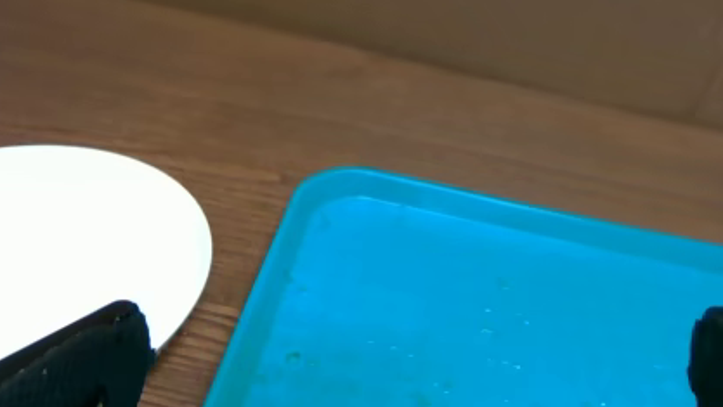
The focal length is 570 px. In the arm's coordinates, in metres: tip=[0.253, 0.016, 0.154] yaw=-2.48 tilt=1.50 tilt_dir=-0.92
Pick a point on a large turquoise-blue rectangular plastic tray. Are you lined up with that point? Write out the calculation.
Large turquoise-blue rectangular plastic tray: pixel (465, 316)
Going straight down, the gripper lands: below the picture
Offset right in the picture ≈ 0.064 m
Offset up in the picture ≈ 0.158 m
Picture right, in the arm's axes = (cos(yaw), sin(yaw)) = (cos(-2.48), sin(-2.48)) = (-0.789, -0.614)
Picture up, in the arm's axes = (-sin(yaw), cos(yaw)) = (0.614, -0.789)
Move = offset right × picture right + offset up × picture up = 0.064 × (-0.789, -0.614) + 0.158 × (0.614, -0.789) = (0.047, -0.164) m
Goal = tip + move = (0.253, 0.016) + (0.047, -0.164) = (0.300, -0.148) m
Length of the move = √(0.047² + (-0.164)²) = 0.171 m
Lined up (within 0.02 m)? 0.171 ≥ 0.02, so no
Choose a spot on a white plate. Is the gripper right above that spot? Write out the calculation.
White plate: pixel (19, 234)
Going straight down, the gripper lands: below the picture
Offset right in the picture ≈ -0.180 m
Offset up in the picture ≈ 0.162 m
Picture right, in the arm's axes = (cos(yaw), sin(yaw)) = (cos(-2.48), sin(-2.48)) = (-0.789, -0.614)
Picture up, in the arm's axes = (-sin(yaw), cos(yaw)) = (0.614, -0.789)
Move = offset right × picture right + offset up × picture up = -0.180 × (-0.789, -0.614) + 0.162 × (0.614, -0.789) = (0.241, -0.017) m
Goal = tip + move = (0.253, 0.016) + (0.241, -0.017) = (0.494, -0.001) m
Length of the move = √(0.241² + (-0.017)²) = 0.242 m
Lined up (within 0.02 m)? 0.242 ≥ 0.02, so no
